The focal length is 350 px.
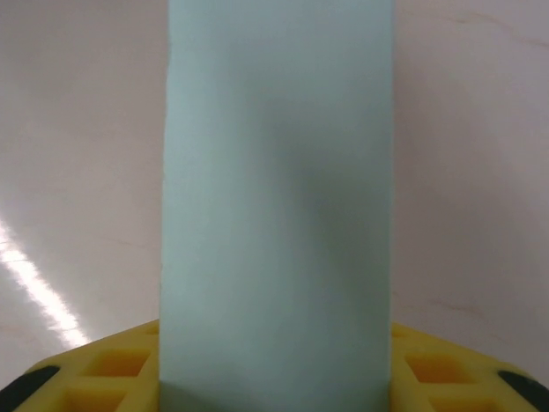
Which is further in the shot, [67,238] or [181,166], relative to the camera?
[67,238]

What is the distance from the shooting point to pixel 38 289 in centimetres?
14.6

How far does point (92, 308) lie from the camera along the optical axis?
15.1cm

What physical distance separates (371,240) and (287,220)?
0.015 metres

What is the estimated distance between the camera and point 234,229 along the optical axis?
0.061 m

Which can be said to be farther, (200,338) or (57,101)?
(57,101)

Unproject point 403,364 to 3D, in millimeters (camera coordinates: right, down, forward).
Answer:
(25, 30, 66)

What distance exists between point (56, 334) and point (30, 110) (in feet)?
0.320

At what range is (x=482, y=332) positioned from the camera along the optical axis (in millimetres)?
199

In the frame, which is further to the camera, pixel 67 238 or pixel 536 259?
pixel 536 259

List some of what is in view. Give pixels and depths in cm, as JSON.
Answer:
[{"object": "box", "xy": [277, 189], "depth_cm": 6.1}]

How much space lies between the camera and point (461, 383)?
0.061 meters

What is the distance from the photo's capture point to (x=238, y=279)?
6.0cm

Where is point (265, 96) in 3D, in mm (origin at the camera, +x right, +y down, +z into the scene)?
(-2, -20, 62)

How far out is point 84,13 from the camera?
150mm

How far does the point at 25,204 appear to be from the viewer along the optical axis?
0.145 meters

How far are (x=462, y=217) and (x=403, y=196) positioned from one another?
4.0 cm
